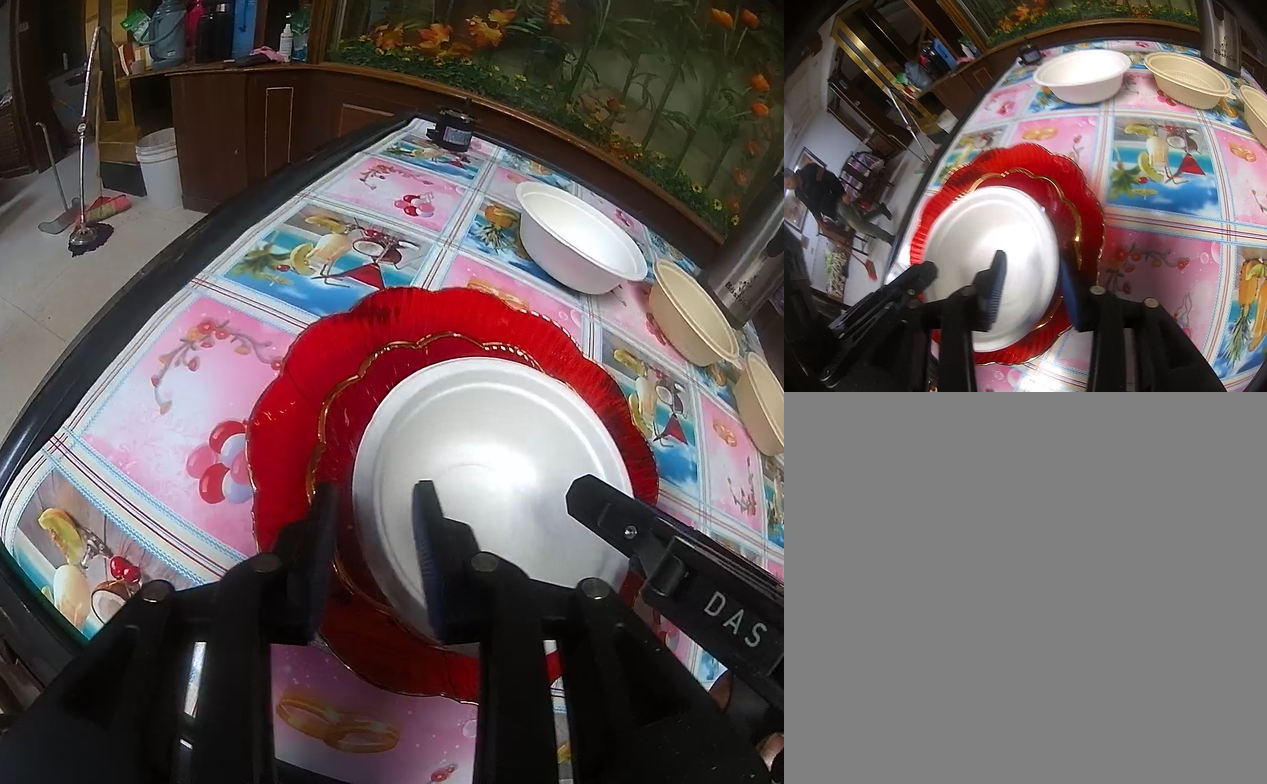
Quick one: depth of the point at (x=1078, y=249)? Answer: 126 millimetres
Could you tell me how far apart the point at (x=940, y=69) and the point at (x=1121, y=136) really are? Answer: 1706 millimetres
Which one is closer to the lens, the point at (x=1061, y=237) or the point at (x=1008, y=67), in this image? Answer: the point at (x=1061, y=237)
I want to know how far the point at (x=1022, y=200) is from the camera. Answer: 140 millimetres
